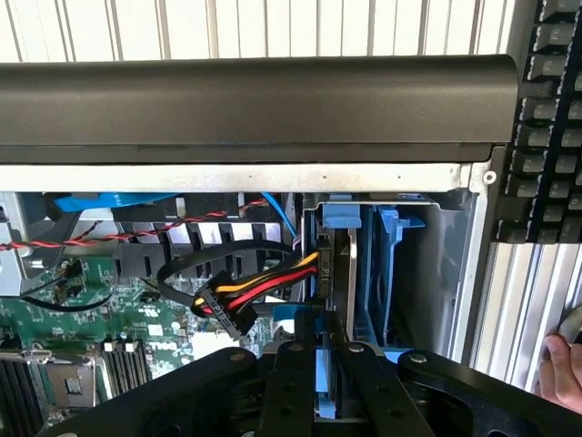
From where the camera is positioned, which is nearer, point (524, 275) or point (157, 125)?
point (157, 125)

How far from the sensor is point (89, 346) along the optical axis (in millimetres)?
350

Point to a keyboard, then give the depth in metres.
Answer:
(555, 119), 0.257 metres

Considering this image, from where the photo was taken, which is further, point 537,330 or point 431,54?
point 537,330

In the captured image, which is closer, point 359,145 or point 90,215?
point 359,145

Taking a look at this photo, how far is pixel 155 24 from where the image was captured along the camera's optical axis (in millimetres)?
279

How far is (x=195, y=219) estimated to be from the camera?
0.20 metres

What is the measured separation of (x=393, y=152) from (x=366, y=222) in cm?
6.8

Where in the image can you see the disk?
[326,377]

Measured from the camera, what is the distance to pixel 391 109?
0.13m

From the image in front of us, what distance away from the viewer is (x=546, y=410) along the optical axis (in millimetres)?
76

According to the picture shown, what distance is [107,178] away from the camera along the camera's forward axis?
5.50 inches

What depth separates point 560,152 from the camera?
0.860 feet

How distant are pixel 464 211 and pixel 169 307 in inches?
10.66

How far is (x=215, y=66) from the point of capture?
13.0 cm

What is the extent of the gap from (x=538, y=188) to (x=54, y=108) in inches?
12.38

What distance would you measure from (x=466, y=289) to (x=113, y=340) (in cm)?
31.9

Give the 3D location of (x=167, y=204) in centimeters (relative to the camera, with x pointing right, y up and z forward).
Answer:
(-7.0, 1.0, 20.3)

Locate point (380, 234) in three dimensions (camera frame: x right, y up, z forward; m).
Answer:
(0.050, -0.007, 0.198)
